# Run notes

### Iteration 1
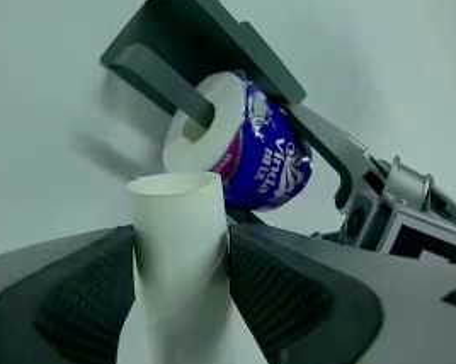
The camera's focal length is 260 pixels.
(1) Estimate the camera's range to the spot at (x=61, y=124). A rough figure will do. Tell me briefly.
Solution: Depth: 22 cm.

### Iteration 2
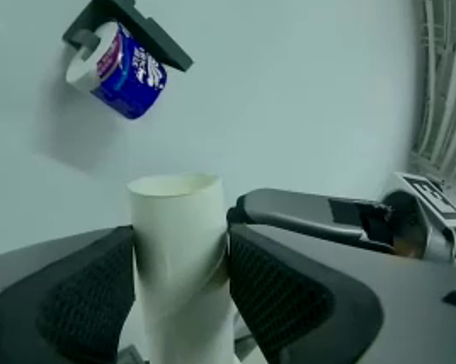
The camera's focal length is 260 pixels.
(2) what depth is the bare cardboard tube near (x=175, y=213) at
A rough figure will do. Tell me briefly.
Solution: Around 11 cm.
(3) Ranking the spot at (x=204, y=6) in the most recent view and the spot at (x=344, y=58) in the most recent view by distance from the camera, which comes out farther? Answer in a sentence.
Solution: The spot at (x=344, y=58) in the most recent view is more distant.
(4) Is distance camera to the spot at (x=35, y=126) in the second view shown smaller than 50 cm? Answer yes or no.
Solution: yes
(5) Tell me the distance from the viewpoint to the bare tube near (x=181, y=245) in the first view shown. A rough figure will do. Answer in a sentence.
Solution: The bare tube near (x=181, y=245) in the first view shown sits about 10 cm away.
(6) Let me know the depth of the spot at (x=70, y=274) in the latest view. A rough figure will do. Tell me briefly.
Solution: Estimated at 7 cm.
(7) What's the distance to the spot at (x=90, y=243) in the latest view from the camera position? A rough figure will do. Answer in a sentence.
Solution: The depth is 10 cm.
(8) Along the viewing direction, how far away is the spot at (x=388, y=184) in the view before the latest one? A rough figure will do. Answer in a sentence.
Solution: The depth is 16 cm.
